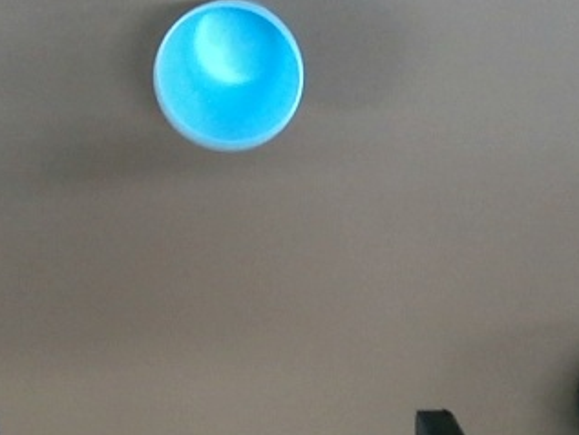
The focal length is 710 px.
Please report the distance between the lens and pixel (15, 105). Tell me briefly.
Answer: It's about 450 millimeters away.
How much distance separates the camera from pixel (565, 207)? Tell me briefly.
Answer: Around 484 millimeters.
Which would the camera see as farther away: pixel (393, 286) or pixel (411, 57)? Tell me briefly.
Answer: Pixel (393, 286).
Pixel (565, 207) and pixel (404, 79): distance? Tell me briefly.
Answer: 143 millimeters or so.
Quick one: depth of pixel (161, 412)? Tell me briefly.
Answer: The depth is 561 millimeters.
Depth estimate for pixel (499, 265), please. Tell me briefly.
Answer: It's roughly 504 millimeters from the lens.
